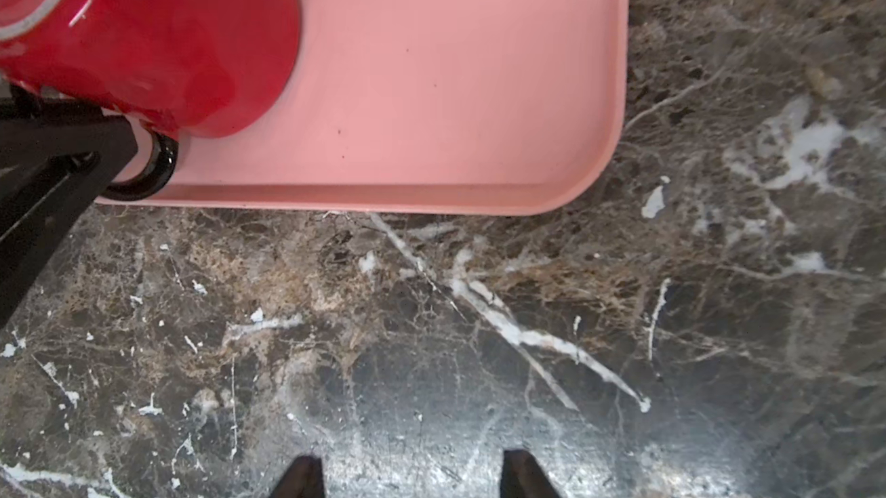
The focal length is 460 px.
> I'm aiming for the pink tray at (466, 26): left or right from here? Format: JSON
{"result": "right"}
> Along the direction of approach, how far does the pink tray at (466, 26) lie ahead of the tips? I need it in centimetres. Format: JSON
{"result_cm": 13}
